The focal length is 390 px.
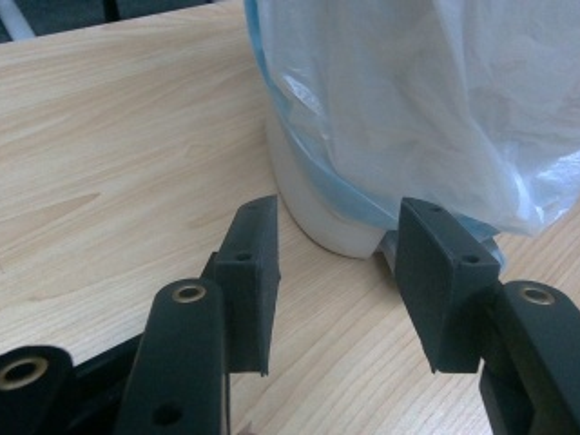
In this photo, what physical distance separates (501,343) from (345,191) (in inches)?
4.90

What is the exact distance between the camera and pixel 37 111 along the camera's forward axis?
0.954 feet

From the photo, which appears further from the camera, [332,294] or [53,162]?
[53,162]

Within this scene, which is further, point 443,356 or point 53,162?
point 53,162

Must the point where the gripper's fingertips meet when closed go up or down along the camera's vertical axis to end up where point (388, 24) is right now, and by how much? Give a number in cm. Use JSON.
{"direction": "up", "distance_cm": 6.7}

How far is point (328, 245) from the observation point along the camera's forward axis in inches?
9.44

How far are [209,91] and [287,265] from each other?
0.176 metres

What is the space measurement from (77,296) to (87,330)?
21 millimetres

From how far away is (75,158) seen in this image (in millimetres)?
269

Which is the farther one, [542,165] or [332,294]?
[332,294]

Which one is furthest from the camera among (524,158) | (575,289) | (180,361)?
(575,289)

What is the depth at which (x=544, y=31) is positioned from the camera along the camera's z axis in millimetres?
100

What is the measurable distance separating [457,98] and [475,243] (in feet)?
0.197

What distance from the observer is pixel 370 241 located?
0.225 m

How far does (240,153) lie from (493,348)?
0.243 m

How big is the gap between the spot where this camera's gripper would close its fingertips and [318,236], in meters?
0.127

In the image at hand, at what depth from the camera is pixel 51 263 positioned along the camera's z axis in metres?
0.220

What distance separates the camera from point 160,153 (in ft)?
0.924

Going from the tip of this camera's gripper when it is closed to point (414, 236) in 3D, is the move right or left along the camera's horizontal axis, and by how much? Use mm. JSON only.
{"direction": "right", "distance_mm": 17}

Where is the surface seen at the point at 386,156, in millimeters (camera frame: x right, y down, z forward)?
(41, -25, 164)

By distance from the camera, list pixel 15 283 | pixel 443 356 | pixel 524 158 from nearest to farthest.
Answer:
pixel 443 356
pixel 524 158
pixel 15 283

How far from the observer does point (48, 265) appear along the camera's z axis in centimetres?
21.9

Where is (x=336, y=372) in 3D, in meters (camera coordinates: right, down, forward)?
(0.024, 0.080, 0.202)

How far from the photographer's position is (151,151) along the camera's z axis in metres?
0.281

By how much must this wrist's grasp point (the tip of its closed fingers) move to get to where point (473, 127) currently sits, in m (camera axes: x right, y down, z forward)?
(0.048, -0.038, 0.016)

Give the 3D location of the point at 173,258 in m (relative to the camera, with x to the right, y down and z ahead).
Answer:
(-0.068, 0.024, 0.231)

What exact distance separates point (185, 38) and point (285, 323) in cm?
29.5
